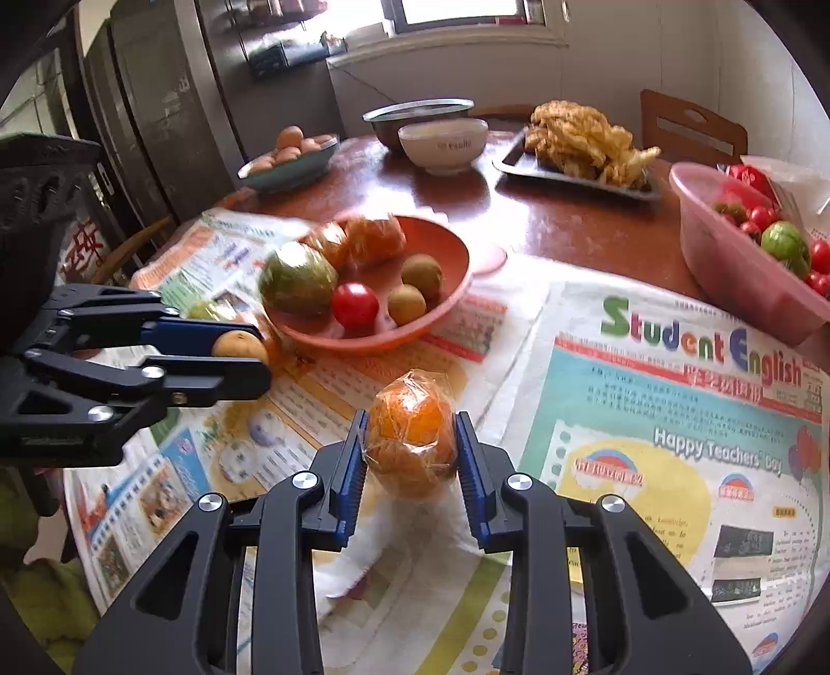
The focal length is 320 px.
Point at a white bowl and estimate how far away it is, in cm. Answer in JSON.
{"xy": [442, 146], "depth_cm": 31.0}
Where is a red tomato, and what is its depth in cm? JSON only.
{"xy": [356, 306], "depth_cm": 17.9}
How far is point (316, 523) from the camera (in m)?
0.067
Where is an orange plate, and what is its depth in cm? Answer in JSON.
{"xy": [428, 238], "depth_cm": 22.6}
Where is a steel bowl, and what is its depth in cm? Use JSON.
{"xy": [390, 118], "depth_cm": 39.3}
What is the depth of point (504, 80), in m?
0.802
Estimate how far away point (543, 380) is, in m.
0.152
